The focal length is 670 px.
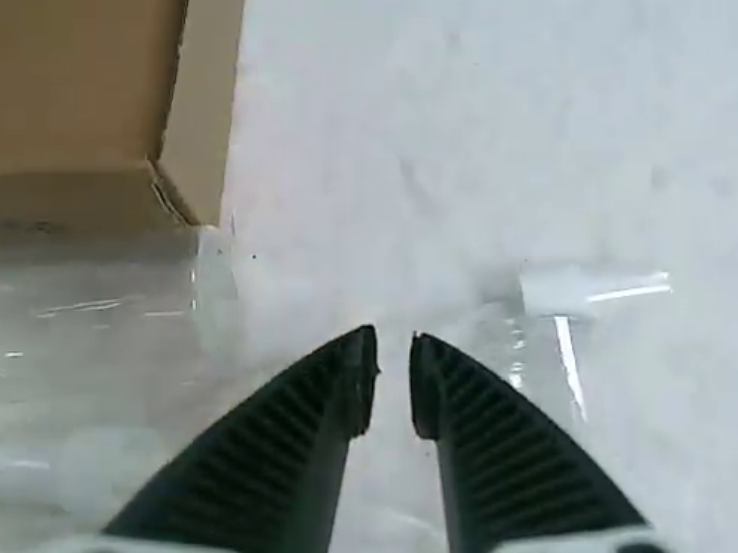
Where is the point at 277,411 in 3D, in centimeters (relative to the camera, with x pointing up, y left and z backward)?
(-2.2, 1.5, -11.1)

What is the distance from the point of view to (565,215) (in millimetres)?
230

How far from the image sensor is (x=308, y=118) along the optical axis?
25.7 cm

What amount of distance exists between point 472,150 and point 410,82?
40mm

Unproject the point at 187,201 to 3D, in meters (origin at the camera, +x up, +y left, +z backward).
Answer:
(0.022, 0.054, -0.204)

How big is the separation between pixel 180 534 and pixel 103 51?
0.24 meters

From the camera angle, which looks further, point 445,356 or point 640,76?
point 640,76

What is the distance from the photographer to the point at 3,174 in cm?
18.2

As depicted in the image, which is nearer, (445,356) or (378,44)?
(445,356)

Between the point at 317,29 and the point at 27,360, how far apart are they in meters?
0.16

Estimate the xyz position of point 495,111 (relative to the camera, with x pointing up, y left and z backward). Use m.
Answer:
(0.063, -0.048, -0.252)

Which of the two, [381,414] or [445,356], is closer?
[445,356]

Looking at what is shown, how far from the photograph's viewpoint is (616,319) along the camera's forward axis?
21.2 centimetres

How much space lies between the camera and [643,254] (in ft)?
0.72

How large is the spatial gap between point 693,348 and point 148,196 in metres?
0.17

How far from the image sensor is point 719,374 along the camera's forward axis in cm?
20.3

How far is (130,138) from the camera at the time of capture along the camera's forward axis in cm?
25.9

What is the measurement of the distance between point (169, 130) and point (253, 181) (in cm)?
5.8

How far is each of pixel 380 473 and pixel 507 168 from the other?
0.12 m

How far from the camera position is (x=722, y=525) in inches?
7.33

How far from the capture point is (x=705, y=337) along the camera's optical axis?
0.684 ft
